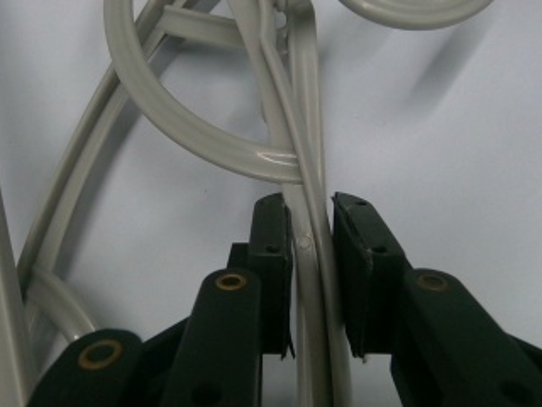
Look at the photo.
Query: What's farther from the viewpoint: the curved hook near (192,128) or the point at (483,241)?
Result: the point at (483,241)
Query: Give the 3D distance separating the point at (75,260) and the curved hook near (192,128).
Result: 7.4 cm
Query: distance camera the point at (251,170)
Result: 8.5 cm
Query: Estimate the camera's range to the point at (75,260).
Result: 12.6 cm
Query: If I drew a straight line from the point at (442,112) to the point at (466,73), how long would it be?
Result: 2.1 cm
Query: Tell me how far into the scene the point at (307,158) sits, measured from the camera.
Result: 8.5 cm
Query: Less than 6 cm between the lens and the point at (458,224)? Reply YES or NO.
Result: NO
